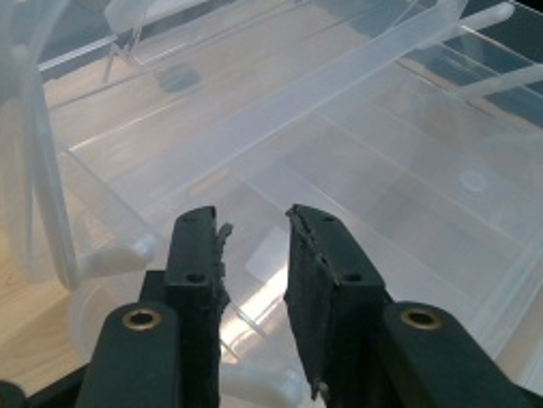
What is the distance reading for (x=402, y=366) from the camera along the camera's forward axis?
2.55 inches

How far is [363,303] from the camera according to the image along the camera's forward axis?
0.251 feet

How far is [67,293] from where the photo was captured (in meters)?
0.314

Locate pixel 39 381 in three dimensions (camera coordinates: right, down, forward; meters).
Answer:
(-0.146, 0.112, 0.273)

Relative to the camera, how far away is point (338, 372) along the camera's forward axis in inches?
3.17

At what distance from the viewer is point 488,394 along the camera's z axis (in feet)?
0.191

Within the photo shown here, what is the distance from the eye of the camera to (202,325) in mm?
77

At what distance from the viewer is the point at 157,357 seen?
6.1 centimetres

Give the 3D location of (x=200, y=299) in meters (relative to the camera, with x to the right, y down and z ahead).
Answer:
(-0.012, 0.016, 0.077)

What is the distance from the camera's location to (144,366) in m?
0.060

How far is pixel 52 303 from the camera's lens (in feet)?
1.009

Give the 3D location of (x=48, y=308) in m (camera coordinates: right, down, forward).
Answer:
(-0.155, 0.073, 0.304)
